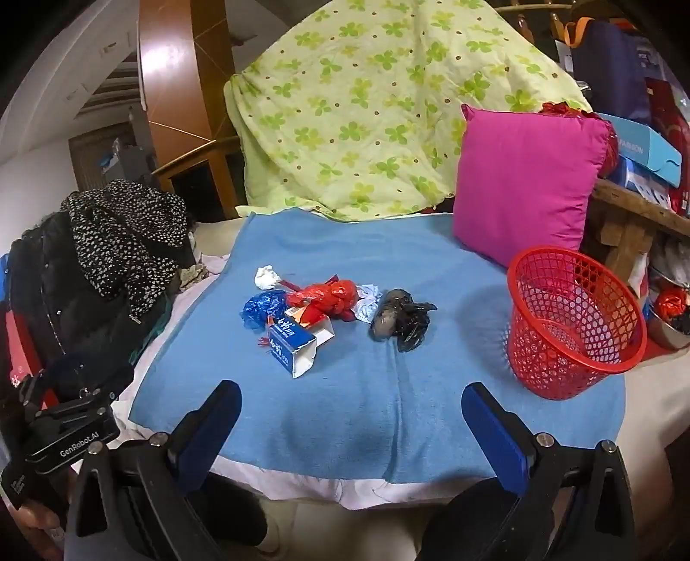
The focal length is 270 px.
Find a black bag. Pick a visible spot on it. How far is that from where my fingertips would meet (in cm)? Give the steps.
Where the fingertips would meet: pixel (351, 378), depth ≈ 12.9 cm
Black bag: pixel (401, 319), depth ≈ 39.9 cm
Forward = object depth - fingertip depth = 39.9 - 12.9 = 27.0 cm
Right of the fingertips ≈ 7.9 cm
Down from the fingertips ≈ -1.3 cm
Total distance = √(forward² + right² + down²) = √(27.0² + 7.9² + (-1.3)²) = 28.2 cm
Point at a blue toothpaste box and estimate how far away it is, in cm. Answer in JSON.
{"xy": [292, 341], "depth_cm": 39.5}
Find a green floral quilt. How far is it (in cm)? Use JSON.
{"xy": [380, 108], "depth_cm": 89.7}
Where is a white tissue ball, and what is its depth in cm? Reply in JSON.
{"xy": [266, 276], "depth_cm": 62.0}
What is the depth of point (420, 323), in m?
0.410
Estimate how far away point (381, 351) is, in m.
0.412
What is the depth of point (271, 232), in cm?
82.4
